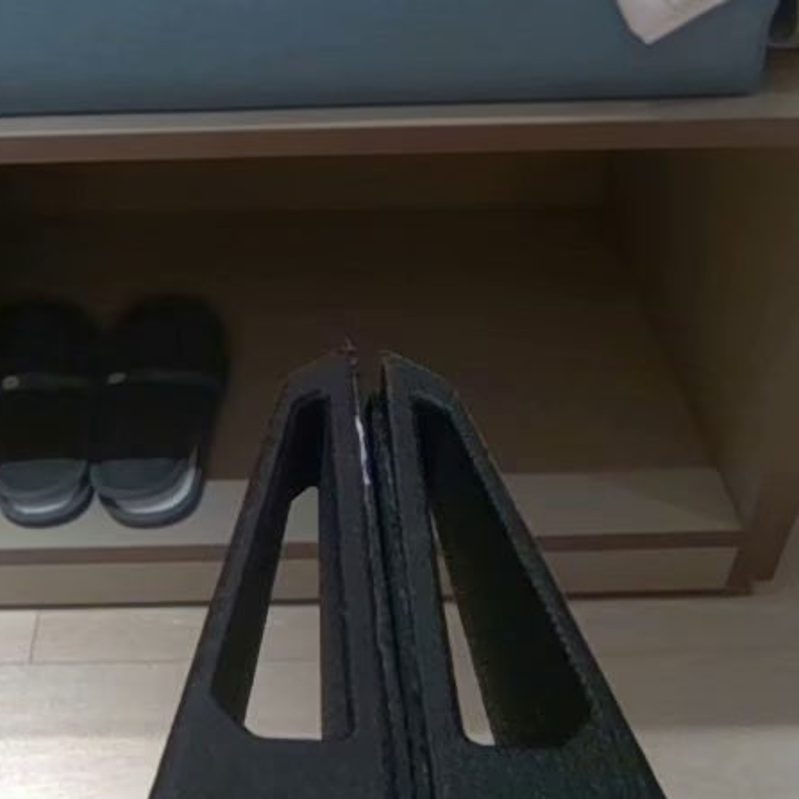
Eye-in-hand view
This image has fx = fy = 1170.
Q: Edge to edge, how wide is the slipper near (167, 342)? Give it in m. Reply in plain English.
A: To fit around the slipper near (167, 342), the fingers should spread 0.103 m.
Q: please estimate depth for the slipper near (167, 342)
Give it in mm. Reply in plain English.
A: Seen from the camera, the slipper near (167, 342) lies at a depth of 1060 mm.
